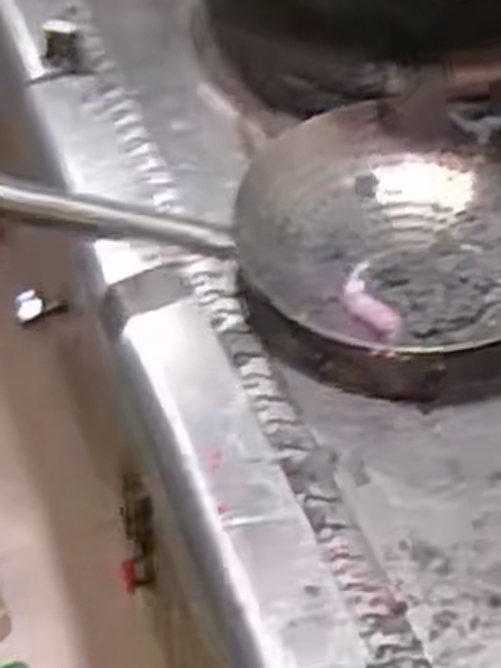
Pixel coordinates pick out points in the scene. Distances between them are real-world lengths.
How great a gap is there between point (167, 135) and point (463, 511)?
1.610 feet

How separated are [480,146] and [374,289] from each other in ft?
0.602

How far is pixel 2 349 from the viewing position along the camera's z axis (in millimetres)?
1830

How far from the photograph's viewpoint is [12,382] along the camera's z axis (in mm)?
1809

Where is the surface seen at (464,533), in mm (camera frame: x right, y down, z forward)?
(156, 144, 884)

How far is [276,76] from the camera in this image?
1.236m

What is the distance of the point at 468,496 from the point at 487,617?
9.9 centimetres

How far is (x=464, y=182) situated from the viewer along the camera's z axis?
1.060m

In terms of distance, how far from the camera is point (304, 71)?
122.9 centimetres

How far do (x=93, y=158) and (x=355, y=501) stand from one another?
0.476 meters

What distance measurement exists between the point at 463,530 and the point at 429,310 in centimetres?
18.8

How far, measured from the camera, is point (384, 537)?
2.898ft

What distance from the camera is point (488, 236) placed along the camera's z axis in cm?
103.0

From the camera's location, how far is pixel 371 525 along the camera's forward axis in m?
0.892

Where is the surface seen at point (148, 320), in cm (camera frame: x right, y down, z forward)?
(-8.0, -1.2, 95.7)

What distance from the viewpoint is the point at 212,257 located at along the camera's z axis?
99.7 centimetres

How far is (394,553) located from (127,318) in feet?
0.904

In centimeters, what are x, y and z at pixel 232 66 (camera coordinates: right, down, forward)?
(-1.9, -28.1, 124.9)
